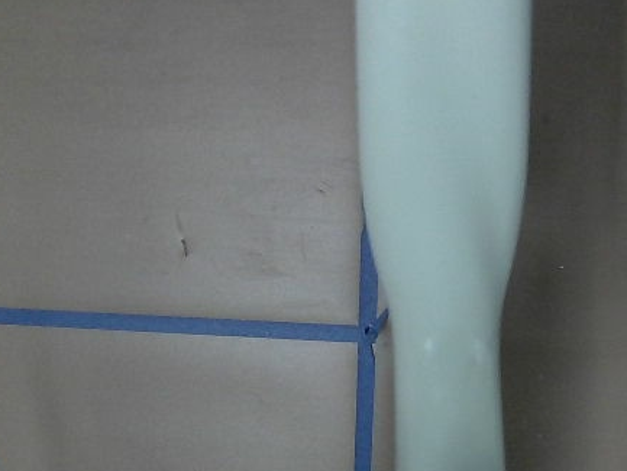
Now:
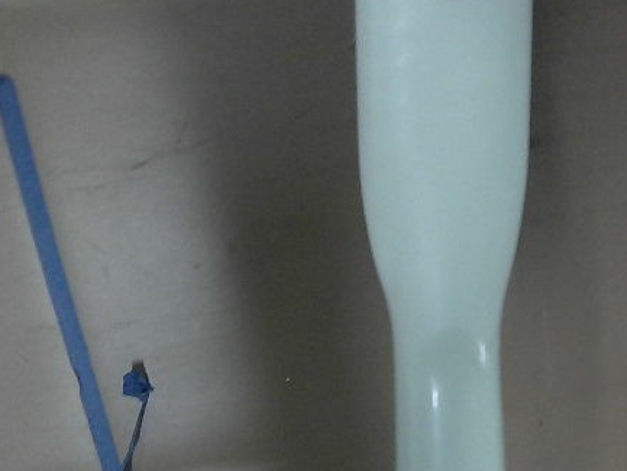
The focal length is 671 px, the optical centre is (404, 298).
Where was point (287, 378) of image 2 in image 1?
[558, 268]
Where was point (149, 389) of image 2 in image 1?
hidden
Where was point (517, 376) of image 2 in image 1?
out of view
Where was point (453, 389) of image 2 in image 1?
moved
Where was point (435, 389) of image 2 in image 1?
moved
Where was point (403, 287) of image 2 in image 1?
moved
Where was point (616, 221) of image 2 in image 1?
out of view
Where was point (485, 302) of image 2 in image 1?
moved
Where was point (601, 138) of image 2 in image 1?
out of view
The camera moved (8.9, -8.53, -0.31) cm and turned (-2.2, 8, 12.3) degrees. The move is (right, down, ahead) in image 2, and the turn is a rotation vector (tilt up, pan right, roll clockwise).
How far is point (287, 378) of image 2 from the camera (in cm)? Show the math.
Match in image 1: (558, 268)
Lens distortion: small
Without the rotation = (558, 268) rotated by (2.2, -8, -12.3) degrees = (450, 222)
Disparity in x = 450 - 287 = 163 px
Pixels from centre = 450 - 404 = 46 px
Depth = (focal length * move right - pixels from centre * move ahead) / disparity = (671 * 8.9 - 46 * (-0.31)) / 163 = (5971.9 - (-14.26)) / 163 = 5986.16 / 163 = 36.7 cm
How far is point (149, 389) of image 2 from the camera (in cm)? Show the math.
Match in image 1: hidden, so can't triangulate
Estimated depth: about 35.7 cm
